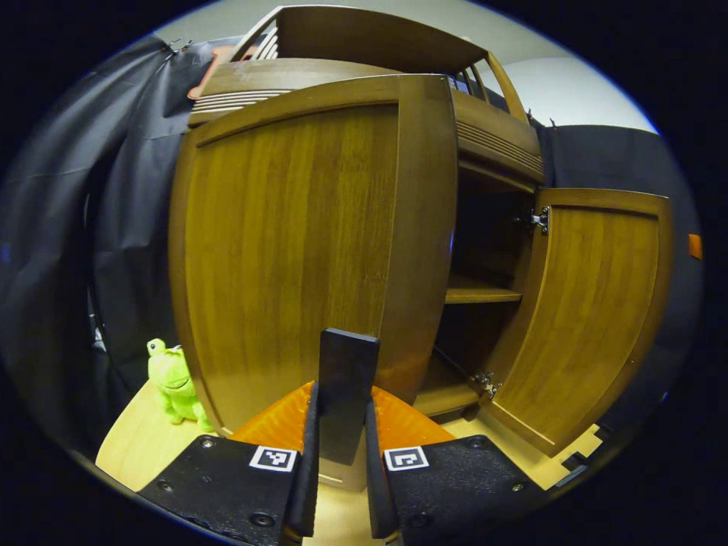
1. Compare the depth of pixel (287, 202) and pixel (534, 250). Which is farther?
Probably pixel (534, 250).
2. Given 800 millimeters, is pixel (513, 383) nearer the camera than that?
Yep
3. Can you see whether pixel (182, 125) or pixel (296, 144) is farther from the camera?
The more distant is pixel (182, 125).
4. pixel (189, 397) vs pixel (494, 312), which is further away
Pixel (494, 312), by depth.
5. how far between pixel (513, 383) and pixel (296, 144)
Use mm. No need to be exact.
I get 511 millimeters.
